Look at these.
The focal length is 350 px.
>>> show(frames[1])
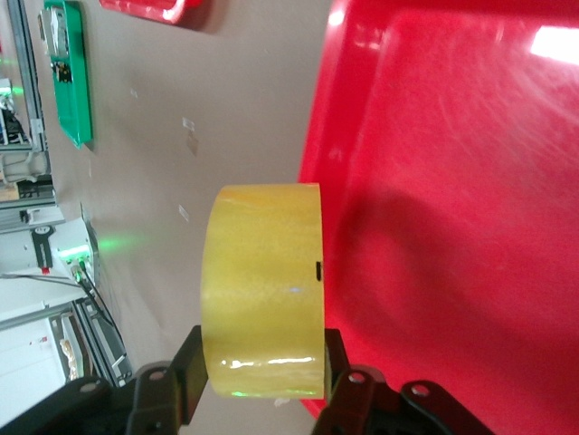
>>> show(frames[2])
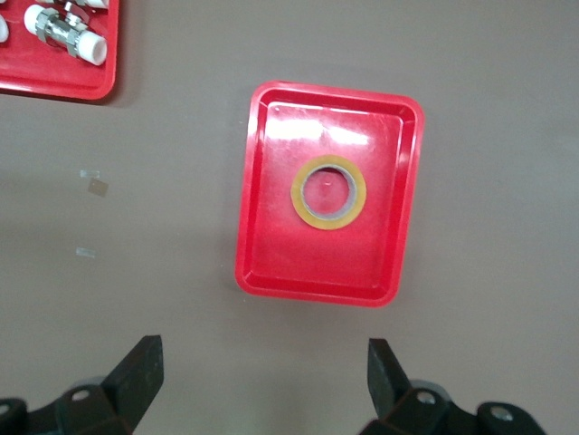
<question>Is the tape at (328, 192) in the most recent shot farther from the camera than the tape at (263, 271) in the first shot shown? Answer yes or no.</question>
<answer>yes</answer>
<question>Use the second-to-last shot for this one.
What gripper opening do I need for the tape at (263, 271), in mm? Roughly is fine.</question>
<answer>47 mm</answer>
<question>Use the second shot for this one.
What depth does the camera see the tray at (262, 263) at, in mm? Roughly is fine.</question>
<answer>582 mm</answer>
